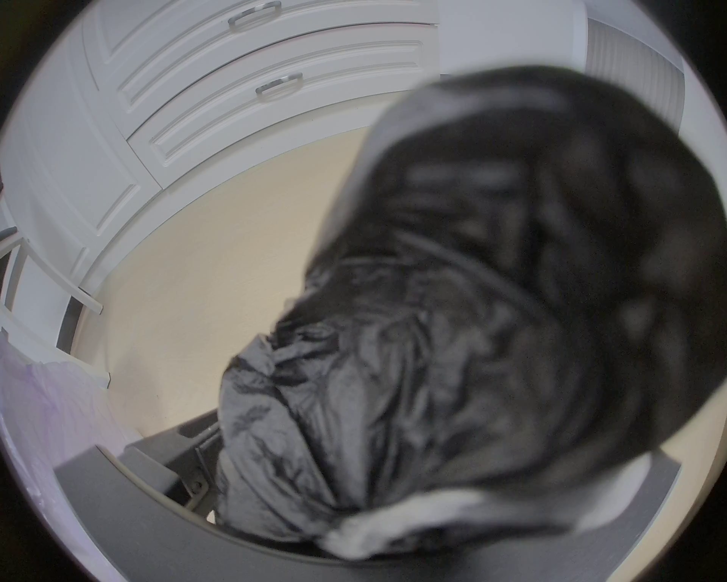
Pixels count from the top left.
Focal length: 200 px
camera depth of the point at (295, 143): 41.1 cm
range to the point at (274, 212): 26.5 cm
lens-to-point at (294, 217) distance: 24.6 cm
